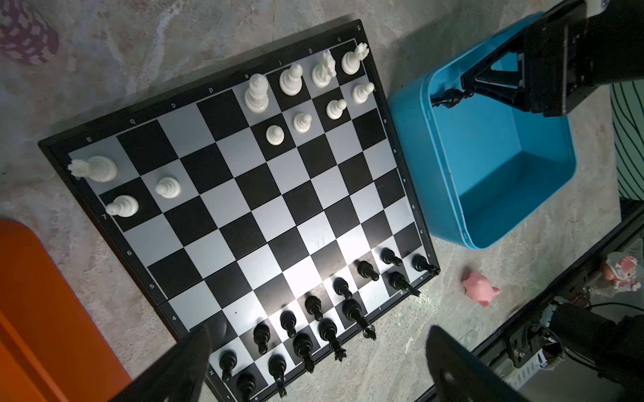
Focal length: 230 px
> Are the gripper fingertips closer than 290 millimeters to the board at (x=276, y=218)?
a) Yes
b) No
a)
> How much further along its pointing direction must the tool tip go to reach the level of the pink pig figurine?
a) 334 millimeters
b) 159 millimeters
c) 705 millimeters
b)
> L/R offset to the black pawn at (x=287, y=319) from the tips?
a) right by 28 millimeters
b) left by 28 millimeters
b)
> How far is the pink pig figurine laterally from where the fingertips are?
a) right by 224 millimeters
b) left by 224 millimeters
a)
> Guess how far the black pawn at (x=287, y=319) is from the lens.
a) 68 millimeters
b) 412 millimeters
c) 124 millimeters
d) 226 millimeters
d)
